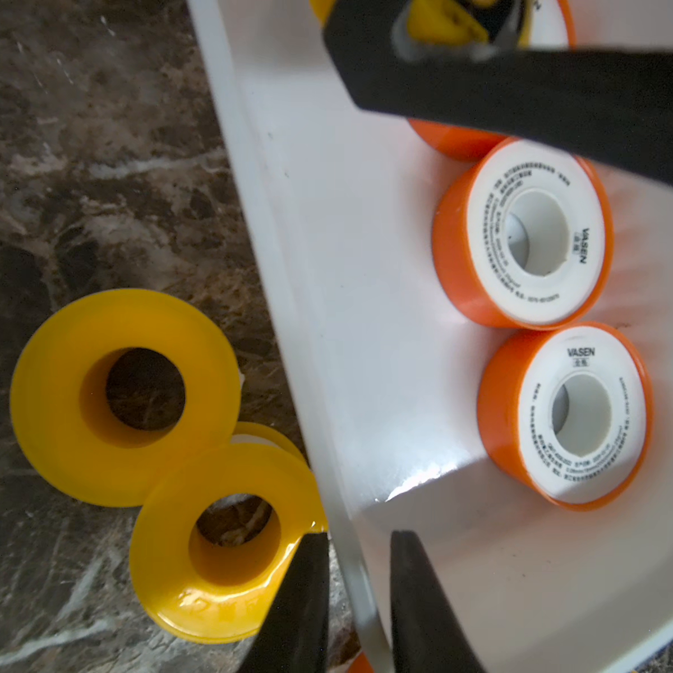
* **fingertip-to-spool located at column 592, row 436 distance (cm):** 12
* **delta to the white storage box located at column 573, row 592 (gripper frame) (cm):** 7 right, 4 down, 2 forward
